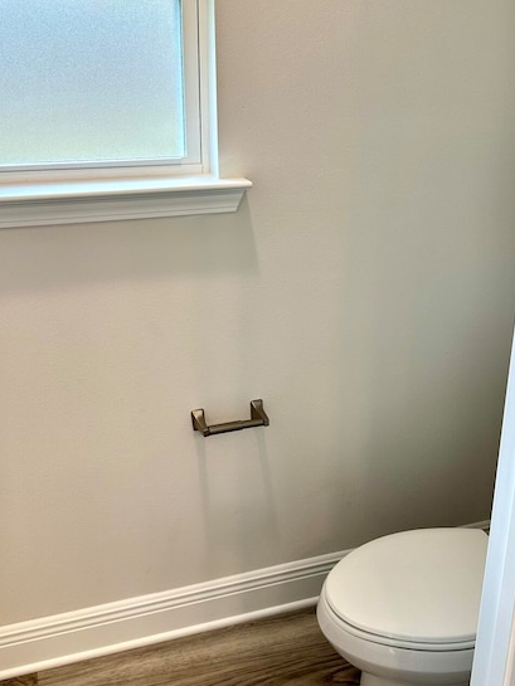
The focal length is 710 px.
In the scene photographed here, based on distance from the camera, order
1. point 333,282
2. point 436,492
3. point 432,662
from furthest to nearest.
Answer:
1. point 436,492
2. point 333,282
3. point 432,662

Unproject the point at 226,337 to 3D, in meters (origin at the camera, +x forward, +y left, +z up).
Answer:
(1.71, 0.08, 0.01)

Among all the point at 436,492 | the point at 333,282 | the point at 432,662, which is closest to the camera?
the point at 432,662

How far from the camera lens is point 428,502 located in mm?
2099

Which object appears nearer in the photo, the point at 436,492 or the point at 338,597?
the point at 338,597

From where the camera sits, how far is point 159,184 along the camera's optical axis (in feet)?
4.93

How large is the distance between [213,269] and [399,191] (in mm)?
497

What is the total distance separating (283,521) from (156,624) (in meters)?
0.43

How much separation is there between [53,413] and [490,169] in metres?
1.23

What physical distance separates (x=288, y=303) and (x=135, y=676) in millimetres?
1021

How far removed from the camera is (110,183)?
152 centimetres

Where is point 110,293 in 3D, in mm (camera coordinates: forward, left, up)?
(1574, 330, 111)

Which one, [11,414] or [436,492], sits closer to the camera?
[11,414]

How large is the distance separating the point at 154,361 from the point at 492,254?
3.05 feet

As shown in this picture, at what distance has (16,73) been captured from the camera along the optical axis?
1.43 metres

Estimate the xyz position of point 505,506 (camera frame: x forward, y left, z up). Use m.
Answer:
(0.89, -0.31, -0.20)

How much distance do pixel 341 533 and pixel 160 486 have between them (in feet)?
1.86

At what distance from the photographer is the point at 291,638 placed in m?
1.96

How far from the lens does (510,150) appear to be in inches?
69.7

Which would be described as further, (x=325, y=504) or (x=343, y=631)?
(x=325, y=504)

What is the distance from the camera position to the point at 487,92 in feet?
5.55

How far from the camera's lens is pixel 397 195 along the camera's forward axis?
1709 millimetres

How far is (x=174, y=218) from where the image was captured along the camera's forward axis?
155 cm
